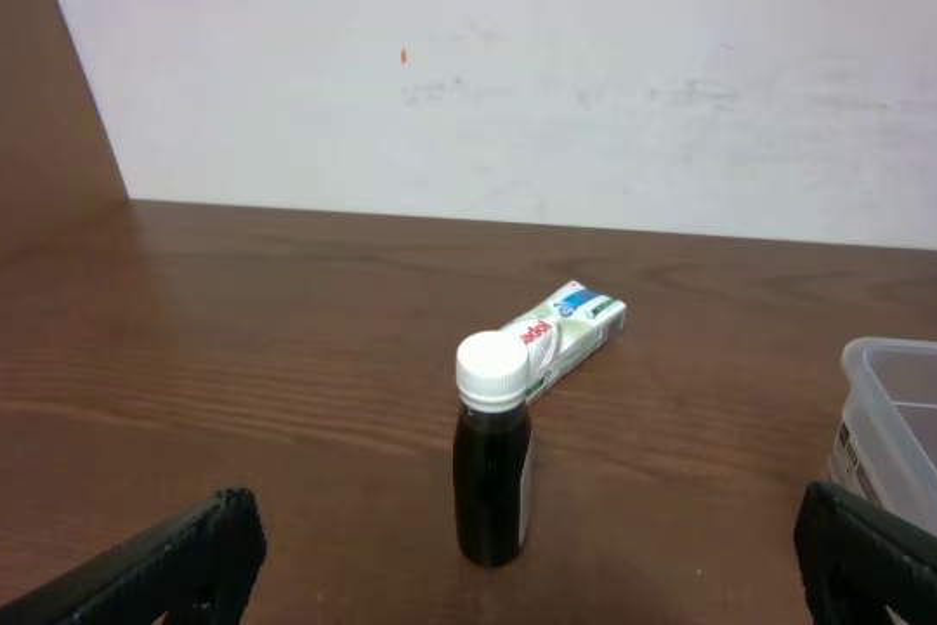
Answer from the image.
Question: Which is it for the dark bottle @ (x=495, y=422) to reach the white carton @ (x=568, y=327): farther from the camera, or closer to it?
Answer: farther

Question: Hey, the place where the white carton @ (x=568, y=327) is: how would the white cap @ (x=495, y=367) have to move to get there, in the camera's left/right, up/down and forward/back? In millimeters, please. Count right and up and forward as positive.
Answer: (46, 12, 173)

Question: With respect to the image's vertical axis, is the dark bottle @ (x=495, y=422) displaced down or up from the white carton @ (x=568, y=327)?
Answer: down

